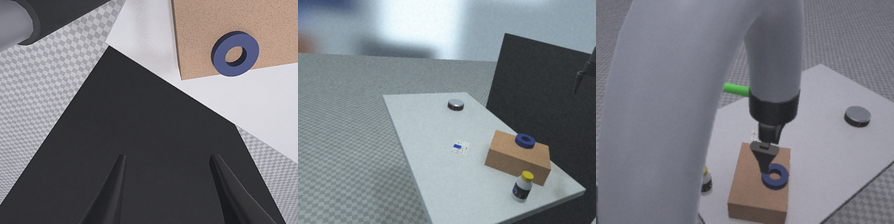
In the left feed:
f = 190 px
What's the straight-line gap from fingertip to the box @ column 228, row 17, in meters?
0.244
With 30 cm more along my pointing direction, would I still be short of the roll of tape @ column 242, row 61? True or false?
False.
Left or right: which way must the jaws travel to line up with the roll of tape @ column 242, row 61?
right
